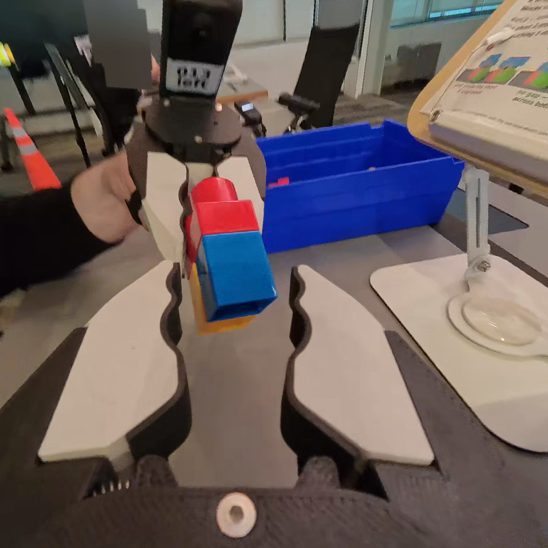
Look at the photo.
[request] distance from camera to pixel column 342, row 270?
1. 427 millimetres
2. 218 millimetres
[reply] 1
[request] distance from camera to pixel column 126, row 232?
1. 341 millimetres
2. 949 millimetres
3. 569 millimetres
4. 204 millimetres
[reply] 1
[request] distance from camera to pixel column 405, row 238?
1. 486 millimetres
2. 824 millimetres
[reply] 1
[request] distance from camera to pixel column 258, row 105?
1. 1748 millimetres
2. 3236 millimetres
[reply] 1
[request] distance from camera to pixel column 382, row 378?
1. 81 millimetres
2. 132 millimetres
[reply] 1
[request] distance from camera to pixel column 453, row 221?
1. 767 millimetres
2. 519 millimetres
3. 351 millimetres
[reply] 2
